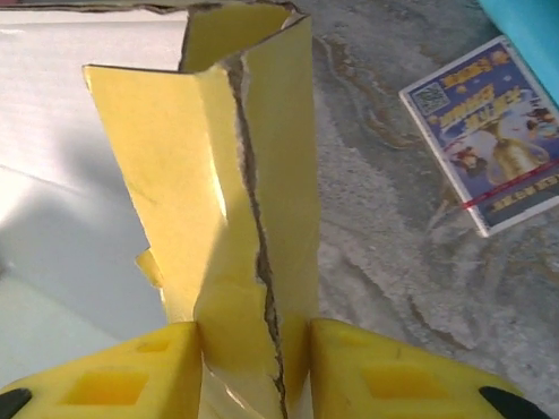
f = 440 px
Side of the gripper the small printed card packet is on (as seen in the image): right
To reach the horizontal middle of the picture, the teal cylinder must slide left.
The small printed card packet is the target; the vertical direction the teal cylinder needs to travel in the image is down.
